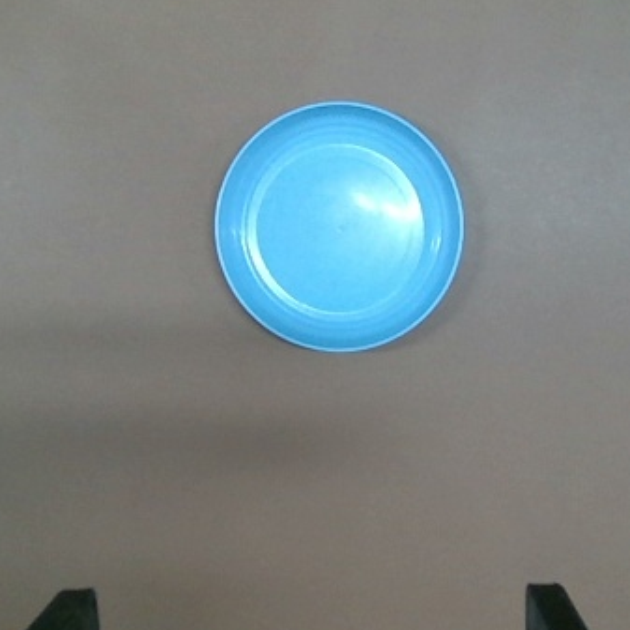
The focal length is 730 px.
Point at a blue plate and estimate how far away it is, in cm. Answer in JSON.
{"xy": [341, 206], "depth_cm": 59.1}
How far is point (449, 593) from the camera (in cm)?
63.3
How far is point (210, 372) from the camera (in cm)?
62.0
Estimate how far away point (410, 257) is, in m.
0.592
